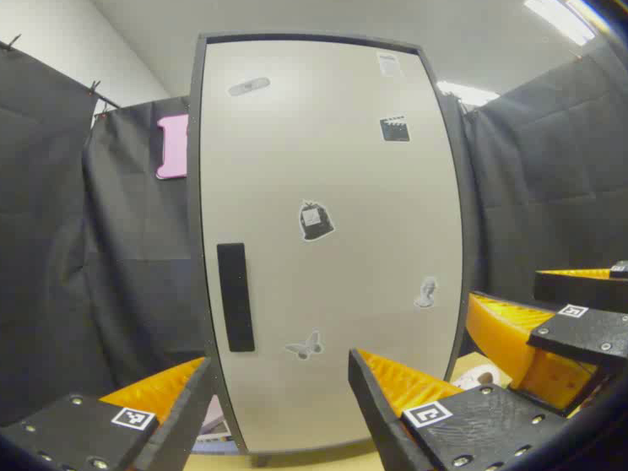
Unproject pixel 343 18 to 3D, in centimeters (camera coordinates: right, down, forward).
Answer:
(39.1, -223.8, 171.0)

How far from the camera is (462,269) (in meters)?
0.393

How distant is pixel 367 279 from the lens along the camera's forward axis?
355 mm

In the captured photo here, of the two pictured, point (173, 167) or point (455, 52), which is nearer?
point (173, 167)

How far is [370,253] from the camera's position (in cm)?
35.6

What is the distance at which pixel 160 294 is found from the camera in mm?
869

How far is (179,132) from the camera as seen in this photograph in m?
0.983

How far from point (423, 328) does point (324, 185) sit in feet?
0.961

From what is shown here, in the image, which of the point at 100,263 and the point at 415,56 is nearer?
the point at 415,56

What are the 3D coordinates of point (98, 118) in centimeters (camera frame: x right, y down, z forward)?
(-101.8, -63.2, 87.0)

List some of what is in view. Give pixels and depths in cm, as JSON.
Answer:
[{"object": "black bar handle", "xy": [235, 296], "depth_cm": 31.1}, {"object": "cabinet door", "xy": [322, 246], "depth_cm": 34.1}]

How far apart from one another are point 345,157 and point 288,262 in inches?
6.86

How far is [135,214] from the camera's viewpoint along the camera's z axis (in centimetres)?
87.9

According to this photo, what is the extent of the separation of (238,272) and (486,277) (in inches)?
51.03

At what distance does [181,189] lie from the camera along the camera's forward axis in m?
0.949

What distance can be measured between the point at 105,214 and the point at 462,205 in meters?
1.140

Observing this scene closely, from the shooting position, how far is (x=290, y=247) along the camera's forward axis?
33.2cm

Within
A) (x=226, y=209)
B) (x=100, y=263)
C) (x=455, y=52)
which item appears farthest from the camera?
(x=455, y=52)
